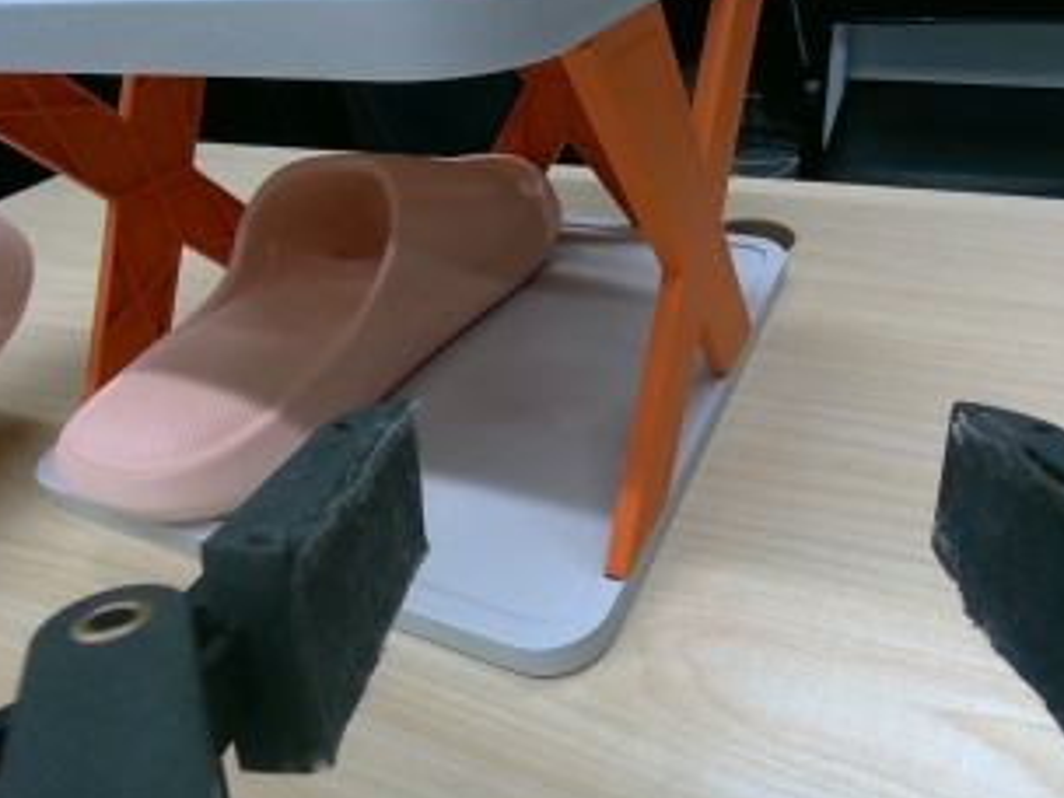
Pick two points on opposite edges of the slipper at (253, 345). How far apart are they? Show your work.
Physical size ≈ 21.8 cm
Endpoints: (73, 493), (488, 155)
Size in the image = sqrt((488 - 73)^2 + (493 - 155)^2) = 535 px
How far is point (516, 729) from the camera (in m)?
0.203
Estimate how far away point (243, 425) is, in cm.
25.6
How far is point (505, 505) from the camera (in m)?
0.256
